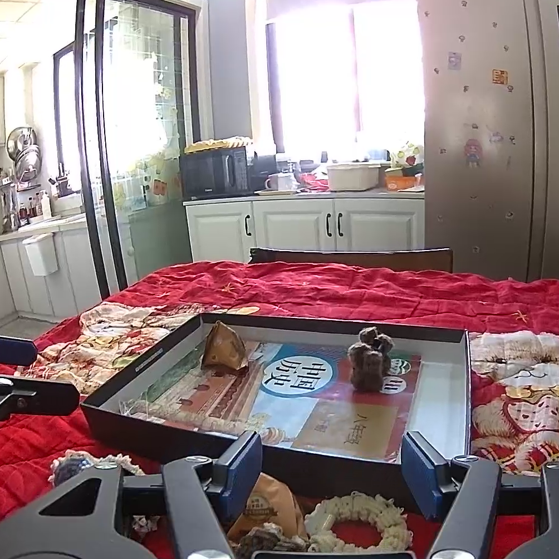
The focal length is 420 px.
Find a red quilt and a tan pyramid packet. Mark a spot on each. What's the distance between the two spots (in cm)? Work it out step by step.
Red quilt: pixel (530, 306), depth ~ 56.1 cm
Tan pyramid packet: pixel (224, 348), depth ~ 42.2 cm
Offset across the image ~ 40.7 cm
Depth offset = 56.1 - 42.2 = 13.9 cm
Total distance = sqrt(offset across the image**2 + depth offset**2) = sqrt(40.7**2 + 13.9**2) = 43.0 cm
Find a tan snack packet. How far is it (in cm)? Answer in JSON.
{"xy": [266, 509], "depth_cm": 22.6}
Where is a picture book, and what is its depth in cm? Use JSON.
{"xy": [313, 401], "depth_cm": 37.6}
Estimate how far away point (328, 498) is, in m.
0.268
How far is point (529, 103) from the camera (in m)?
1.145
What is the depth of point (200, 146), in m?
2.060
